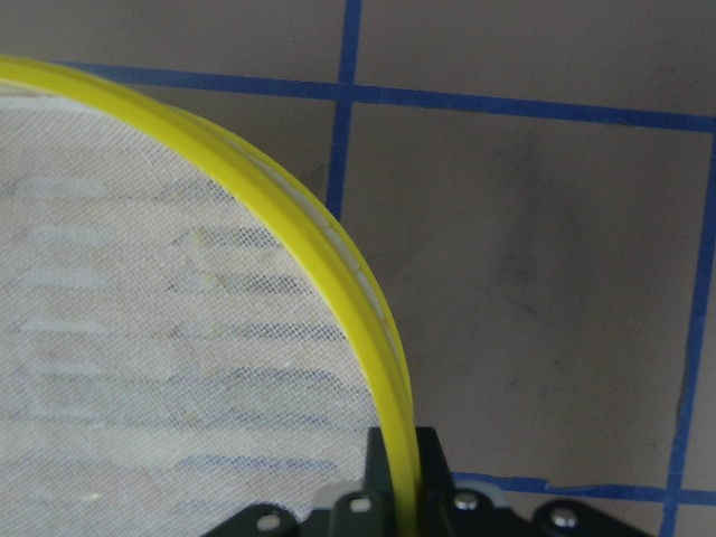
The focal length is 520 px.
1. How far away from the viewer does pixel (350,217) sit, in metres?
approx. 0.320 metres
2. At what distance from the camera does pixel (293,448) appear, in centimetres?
approx. 16.7 centimetres
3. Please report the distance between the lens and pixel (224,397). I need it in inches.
approx. 6.6 inches
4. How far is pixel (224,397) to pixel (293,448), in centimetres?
approx. 2.8 centimetres
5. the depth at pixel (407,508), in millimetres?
approx. 128 millimetres
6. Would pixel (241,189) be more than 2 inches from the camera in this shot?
yes
